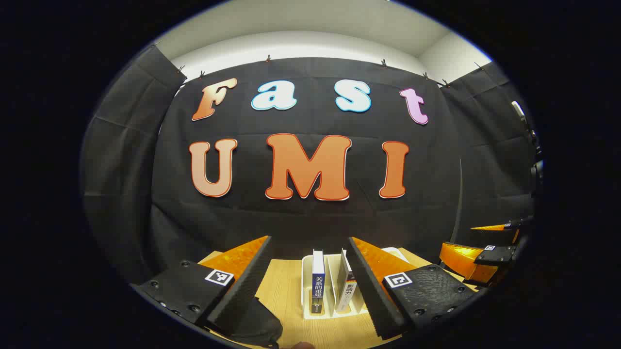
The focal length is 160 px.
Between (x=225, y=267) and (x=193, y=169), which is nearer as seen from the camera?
(x=225, y=267)

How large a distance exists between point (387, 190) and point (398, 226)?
0.804 ft

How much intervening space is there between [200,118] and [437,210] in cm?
150.3

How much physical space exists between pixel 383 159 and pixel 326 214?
0.399 metres

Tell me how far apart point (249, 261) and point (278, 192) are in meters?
0.597

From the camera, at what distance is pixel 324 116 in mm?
670

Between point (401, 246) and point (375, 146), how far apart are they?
0.656 metres

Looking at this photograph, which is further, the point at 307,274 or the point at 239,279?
the point at 307,274

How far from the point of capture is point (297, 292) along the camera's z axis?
44.8 centimetres

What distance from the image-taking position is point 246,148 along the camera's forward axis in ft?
2.200

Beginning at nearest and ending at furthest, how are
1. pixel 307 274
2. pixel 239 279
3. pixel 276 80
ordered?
pixel 239 279 < pixel 307 274 < pixel 276 80

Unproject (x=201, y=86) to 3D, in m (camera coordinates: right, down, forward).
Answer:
(-0.696, -0.666, 0.648)

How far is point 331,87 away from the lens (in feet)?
2.192

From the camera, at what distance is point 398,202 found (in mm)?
678

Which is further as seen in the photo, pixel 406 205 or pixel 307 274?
pixel 406 205

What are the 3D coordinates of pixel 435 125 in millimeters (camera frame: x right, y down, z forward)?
(778, -358, 661)

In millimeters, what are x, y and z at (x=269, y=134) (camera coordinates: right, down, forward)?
(-178, -225, 670)

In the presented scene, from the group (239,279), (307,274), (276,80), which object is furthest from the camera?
(276,80)

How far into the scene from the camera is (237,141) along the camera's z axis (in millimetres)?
668

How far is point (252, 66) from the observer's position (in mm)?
650

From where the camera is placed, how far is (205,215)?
2.246ft

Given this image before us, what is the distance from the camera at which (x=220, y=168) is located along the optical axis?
669 millimetres

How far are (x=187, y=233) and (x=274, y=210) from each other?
2.067 feet
